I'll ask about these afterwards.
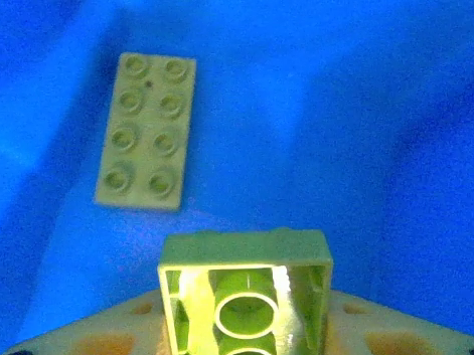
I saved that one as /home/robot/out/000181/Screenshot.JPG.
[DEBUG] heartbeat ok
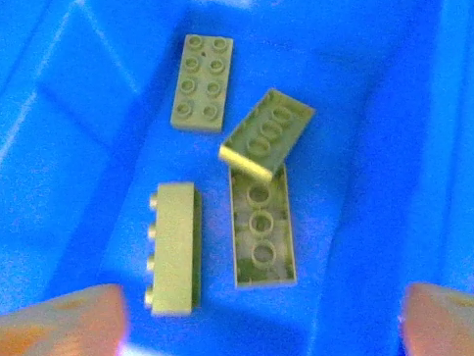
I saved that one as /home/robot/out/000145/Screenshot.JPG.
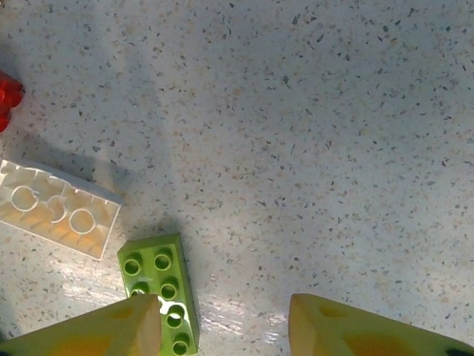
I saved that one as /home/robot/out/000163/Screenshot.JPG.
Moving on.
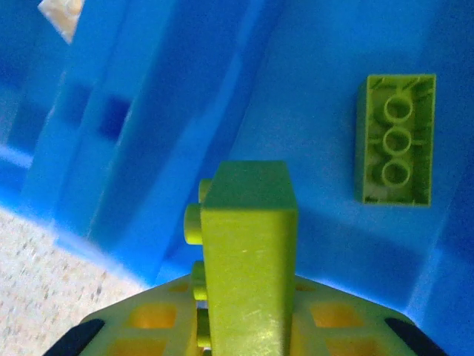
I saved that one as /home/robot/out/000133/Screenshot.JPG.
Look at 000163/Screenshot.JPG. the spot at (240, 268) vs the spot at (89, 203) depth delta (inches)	1
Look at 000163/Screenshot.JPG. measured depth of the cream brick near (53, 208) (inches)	7
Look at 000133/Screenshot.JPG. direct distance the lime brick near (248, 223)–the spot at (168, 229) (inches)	3
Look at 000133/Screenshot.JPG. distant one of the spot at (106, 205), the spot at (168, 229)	spot at (168, 229)
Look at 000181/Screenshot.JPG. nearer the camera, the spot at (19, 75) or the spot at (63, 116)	spot at (19, 75)
